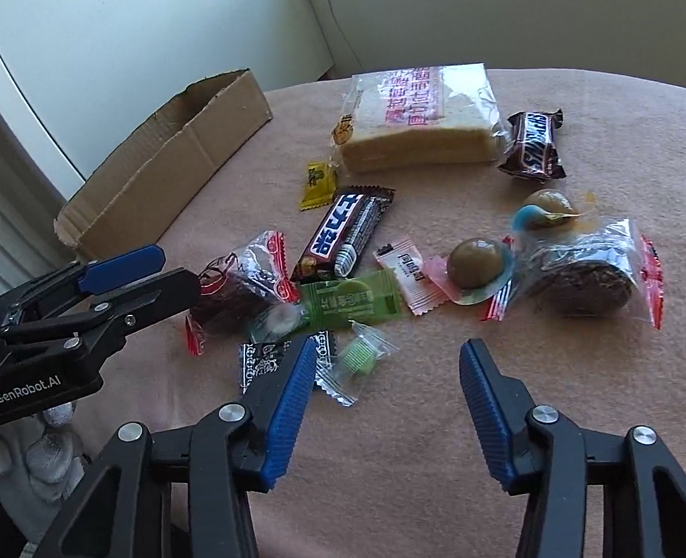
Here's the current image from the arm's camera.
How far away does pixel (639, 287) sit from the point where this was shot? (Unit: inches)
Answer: 4.1 in
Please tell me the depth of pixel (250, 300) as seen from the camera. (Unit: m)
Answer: 0.186 m
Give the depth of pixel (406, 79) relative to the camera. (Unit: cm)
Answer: 22.6 cm
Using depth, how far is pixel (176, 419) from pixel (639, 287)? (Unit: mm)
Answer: 239 mm
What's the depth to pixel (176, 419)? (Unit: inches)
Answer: 7.0 in
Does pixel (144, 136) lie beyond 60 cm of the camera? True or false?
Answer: False
